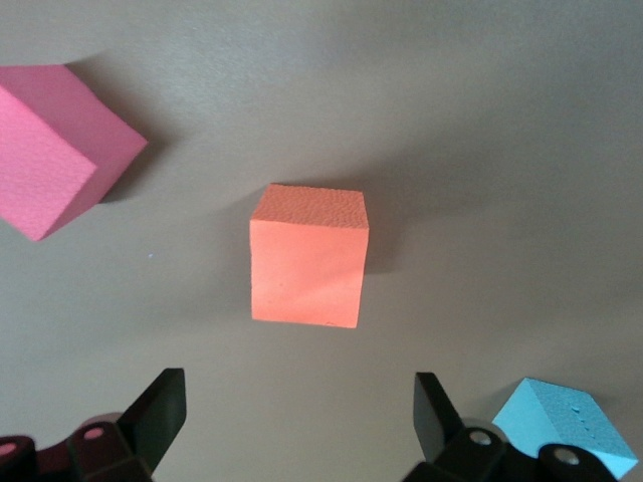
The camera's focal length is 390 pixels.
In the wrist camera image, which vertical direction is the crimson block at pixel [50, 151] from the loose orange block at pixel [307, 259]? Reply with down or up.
up
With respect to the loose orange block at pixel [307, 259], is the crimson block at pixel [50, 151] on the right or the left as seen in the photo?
left
